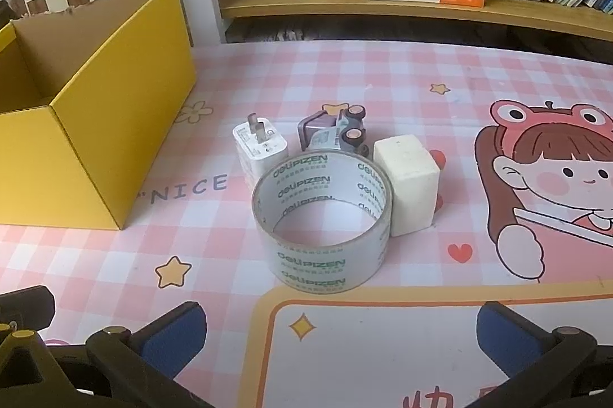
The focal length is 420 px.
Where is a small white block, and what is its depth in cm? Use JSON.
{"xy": [411, 170], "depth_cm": 24.7}
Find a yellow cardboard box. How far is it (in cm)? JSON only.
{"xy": [51, 124], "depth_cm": 21.3}
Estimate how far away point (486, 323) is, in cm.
12.0
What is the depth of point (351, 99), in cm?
39.3
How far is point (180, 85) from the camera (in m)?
0.387
